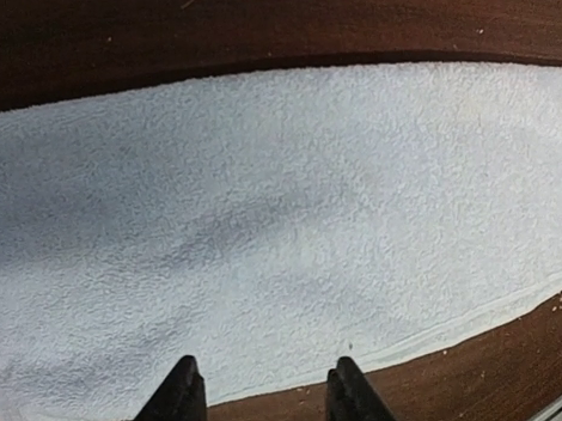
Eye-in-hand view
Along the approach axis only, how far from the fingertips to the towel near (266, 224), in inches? 3.7
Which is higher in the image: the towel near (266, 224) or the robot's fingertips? the towel near (266, 224)
